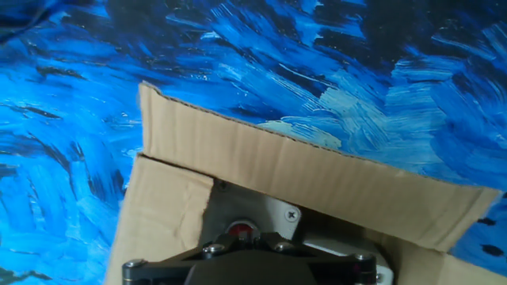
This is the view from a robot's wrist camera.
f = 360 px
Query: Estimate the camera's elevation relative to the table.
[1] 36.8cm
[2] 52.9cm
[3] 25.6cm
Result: [1] 36.8cm
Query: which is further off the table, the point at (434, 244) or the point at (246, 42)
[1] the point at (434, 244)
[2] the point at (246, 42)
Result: [1] the point at (434, 244)
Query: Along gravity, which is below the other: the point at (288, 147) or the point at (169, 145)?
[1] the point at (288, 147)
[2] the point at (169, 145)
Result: [2] the point at (169, 145)
